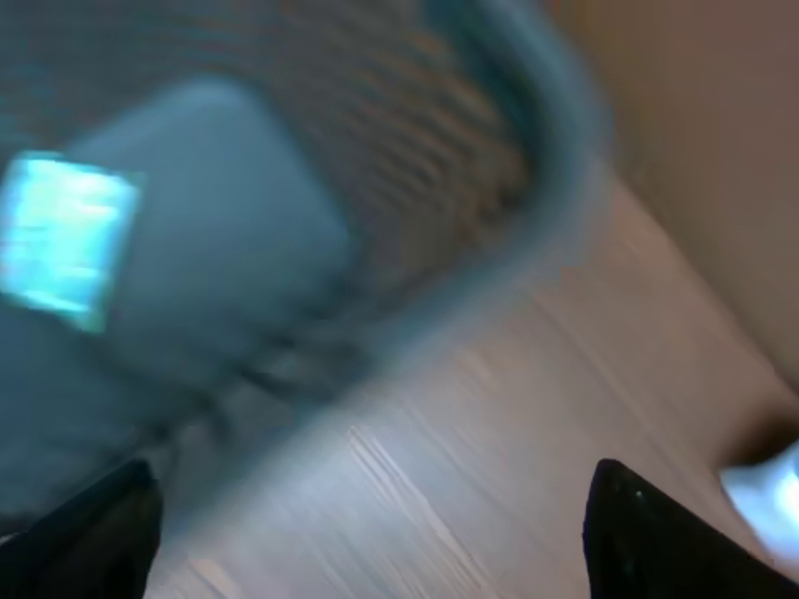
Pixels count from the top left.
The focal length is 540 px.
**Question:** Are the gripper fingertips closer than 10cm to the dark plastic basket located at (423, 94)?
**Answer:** Nope

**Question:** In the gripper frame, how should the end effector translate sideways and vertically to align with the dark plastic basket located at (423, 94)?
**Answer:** Right: 4.1cm, up: 4.4cm

